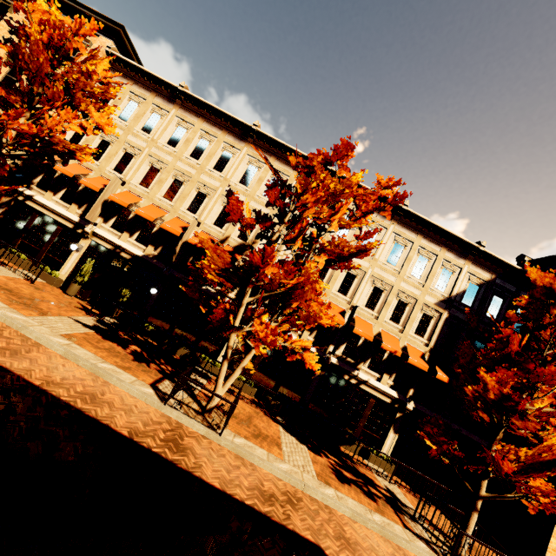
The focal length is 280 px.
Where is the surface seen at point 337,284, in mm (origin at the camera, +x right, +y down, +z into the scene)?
(3462, 379, 16172)

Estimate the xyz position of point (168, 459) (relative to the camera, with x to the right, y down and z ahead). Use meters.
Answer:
(-2.57, 4.26, 6.54)

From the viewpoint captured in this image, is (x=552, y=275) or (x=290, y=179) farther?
(x=290, y=179)

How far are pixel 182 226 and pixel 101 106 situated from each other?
246 inches

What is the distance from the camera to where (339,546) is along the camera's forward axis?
6.75m

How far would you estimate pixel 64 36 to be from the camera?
9.36m

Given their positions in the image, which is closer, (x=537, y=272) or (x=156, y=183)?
(x=537, y=272)

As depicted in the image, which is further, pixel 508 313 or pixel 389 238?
pixel 389 238

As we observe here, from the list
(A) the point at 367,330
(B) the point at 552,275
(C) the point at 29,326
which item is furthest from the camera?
(A) the point at 367,330

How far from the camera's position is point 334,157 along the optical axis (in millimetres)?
10039

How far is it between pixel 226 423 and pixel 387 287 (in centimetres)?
1169

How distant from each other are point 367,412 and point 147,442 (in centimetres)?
1217

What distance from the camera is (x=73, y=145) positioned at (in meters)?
10.9

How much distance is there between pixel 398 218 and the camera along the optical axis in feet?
54.7

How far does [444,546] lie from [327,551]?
6.14 metres

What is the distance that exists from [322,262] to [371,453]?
1083 centimetres

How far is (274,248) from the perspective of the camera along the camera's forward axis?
26.2ft

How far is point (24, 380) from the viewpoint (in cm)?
654

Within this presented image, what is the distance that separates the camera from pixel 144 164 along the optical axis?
16.6 meters

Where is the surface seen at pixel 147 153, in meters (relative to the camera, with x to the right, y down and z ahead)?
(-7.77, -7.41, 16.52)

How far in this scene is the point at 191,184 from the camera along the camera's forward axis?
1638 cm

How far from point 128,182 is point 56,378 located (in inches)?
492

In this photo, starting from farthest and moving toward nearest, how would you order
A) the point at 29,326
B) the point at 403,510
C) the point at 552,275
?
the point at 403,510
the point at 552,275
the point at 29,326
